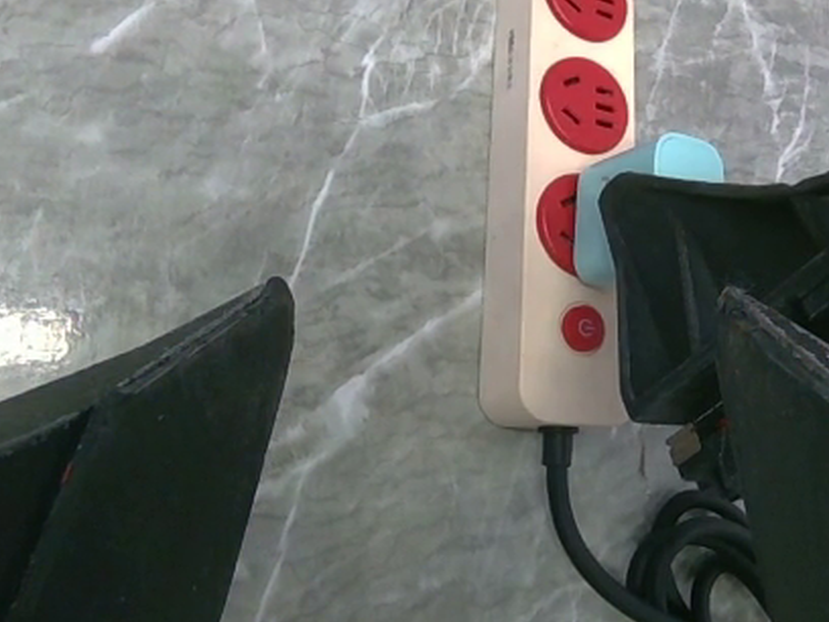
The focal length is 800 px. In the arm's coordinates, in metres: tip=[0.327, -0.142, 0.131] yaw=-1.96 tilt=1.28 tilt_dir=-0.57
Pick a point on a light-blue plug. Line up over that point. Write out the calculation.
Light-blue plug: pixel (683, 157)
Going straight down, the gripper lands at: (320, 379)
Gap right in the picture ~ 0.080 m
Gap up in the picture ~ 0.064 m
Picture right, in the arm's axes = (cos(yaw), sin(yaw)) = (cos(-1.96), sin(-1.96)) = (-0.379, -0.925)
Picture up, in the arm's axes = (-sin(yaw), cos(yaw)) = (0.925, -0.379)
Move = gap right * picture right + gap up * picture up = 0.080 * (-0.379, -0.925) + 0.064 * (0.925, -0.379) = (0.029, -0.098) m
Target = tip + move = (0.327, -0.142) + (0.029, -0.098) = (0.356, -0.240) m
Length of the move = sqrt(0.029**2 + (-0.098)**2) = 0.102 m
Lined up before the move (within 0.02 m)? 0.102 >= 0.02, so no
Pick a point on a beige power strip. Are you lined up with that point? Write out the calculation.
Beige power strip: pixel (565, 43)
Going straight down, the gripper lands at: (320, 379)
Gap right in the picture ~ 0.067 m
Gap up in the picture ~ 0.122 m
Picture right, in the arm's axes = (cos(yaw), sin(yaw)) = (cos(-1.96), sin(-1.96)) = (-0.379, -0.925)
Picture up, in the arm's axes = (-sin(yaw), cos(yaw)) = (0.925, -0.379)
Move = gap right * picture right + gap up * picture up = 0.067 * (-0.379, -0.925) + 0.122 * (0.925, -0.379) = (0.087, -0.108) m
Target = tip + move = (0.327, -0.142) + (0.087, -0.108) = (0.414, -0.250) m
Length of the move = sqrt(0.087**2 + (-0.108)**2) = 0.139 m
Lined up (within 0.02 m)? 0.139 >= 0.02, so no
